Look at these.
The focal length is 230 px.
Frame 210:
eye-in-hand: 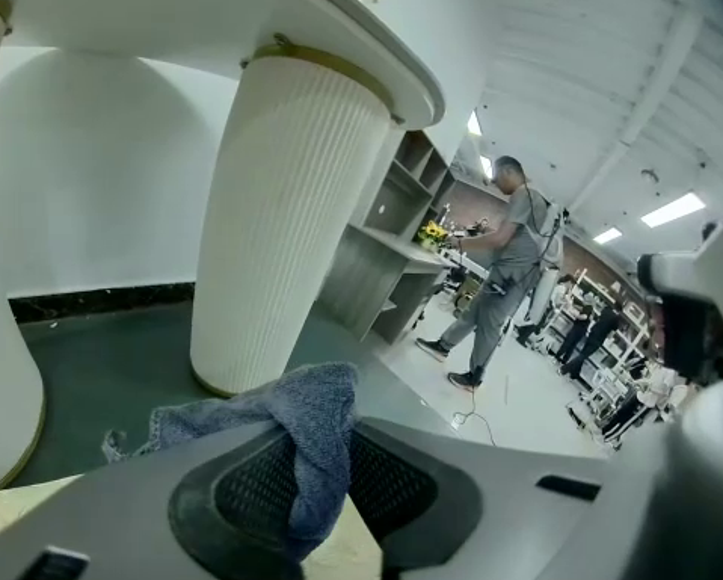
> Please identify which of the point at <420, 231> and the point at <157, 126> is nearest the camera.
The point at <157, 126>.
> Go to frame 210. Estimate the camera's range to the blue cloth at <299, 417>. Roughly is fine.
83 mm.
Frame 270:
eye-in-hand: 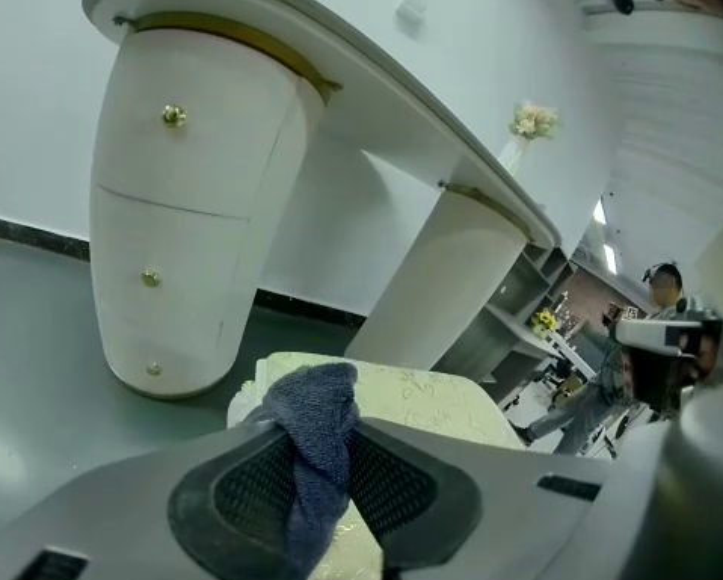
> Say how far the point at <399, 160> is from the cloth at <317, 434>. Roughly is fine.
765 mm.
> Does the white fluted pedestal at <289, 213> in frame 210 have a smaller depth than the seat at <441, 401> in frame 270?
No.
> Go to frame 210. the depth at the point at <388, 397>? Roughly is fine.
819 mm.
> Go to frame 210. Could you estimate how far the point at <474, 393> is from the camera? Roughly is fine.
1755 mm.
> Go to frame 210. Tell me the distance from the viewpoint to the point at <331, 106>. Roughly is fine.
274 mm.
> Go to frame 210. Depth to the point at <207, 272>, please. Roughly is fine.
373 mm.
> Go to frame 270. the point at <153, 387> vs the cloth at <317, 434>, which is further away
The point at <153, 387>.
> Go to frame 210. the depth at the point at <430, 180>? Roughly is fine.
1429 mm.
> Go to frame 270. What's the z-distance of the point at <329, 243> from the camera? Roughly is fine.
903 mm.
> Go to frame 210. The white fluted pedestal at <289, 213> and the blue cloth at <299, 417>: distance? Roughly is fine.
315 mm.
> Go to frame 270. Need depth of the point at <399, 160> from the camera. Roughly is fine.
675 mm.
